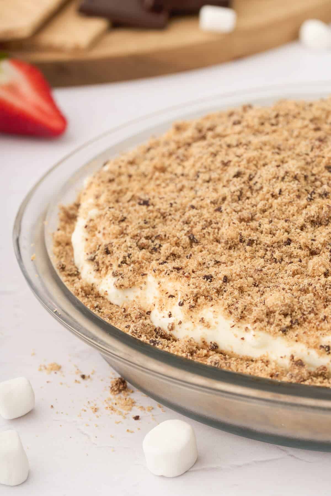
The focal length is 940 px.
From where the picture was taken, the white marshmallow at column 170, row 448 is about 23.6 cm away.
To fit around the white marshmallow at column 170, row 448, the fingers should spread 1.4 cm.
